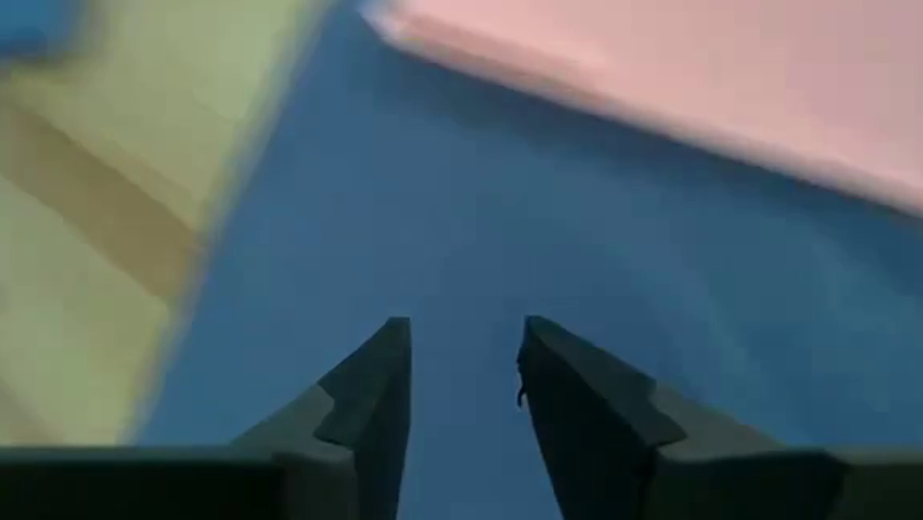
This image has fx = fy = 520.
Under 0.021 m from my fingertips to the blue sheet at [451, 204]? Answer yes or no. no
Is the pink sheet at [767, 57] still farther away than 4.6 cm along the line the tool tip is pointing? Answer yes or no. no
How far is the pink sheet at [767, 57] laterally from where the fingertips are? 67 mm to the right, approximately.
